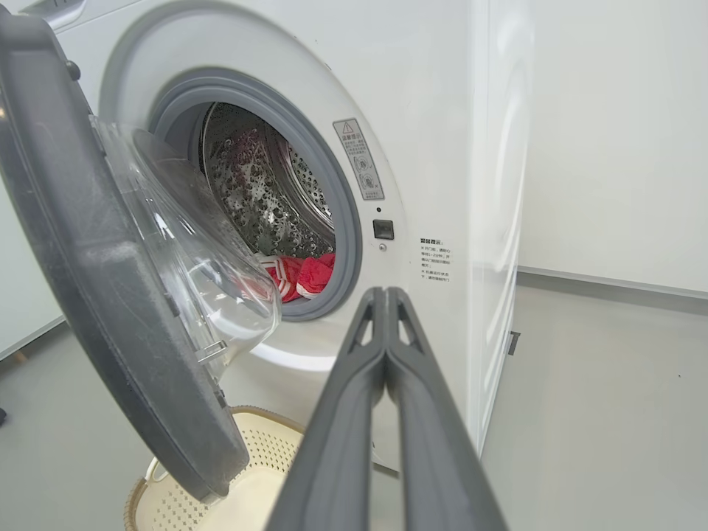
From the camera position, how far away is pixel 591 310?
86.3 centimetres

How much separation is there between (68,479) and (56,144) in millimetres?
772

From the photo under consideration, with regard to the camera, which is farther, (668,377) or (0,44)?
(668,377)

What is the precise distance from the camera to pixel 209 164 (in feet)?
1.726

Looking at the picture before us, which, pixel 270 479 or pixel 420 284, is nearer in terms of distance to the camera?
pixel 420 284

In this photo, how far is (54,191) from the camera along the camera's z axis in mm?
166

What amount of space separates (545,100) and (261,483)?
87.0 centimetres

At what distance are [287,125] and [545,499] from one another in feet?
2.029

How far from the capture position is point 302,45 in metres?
0.301

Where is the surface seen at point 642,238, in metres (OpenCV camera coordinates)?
(0.615, -0.059, 0.732)

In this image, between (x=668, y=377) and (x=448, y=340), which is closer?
(x=448, y=340)

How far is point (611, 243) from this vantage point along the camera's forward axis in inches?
30.22

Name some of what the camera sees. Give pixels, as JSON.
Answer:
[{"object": "steel drum", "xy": [253, 192]}, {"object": "grey rubber ring", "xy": [341, 222]}]

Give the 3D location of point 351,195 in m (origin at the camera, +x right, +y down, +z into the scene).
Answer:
(-0.002, -0.070, 0.364)

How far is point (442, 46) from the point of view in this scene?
0.252 m

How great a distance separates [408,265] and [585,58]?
576mm

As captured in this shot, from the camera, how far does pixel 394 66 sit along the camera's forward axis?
0.890 ft

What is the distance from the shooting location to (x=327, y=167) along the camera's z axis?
13.87 inches
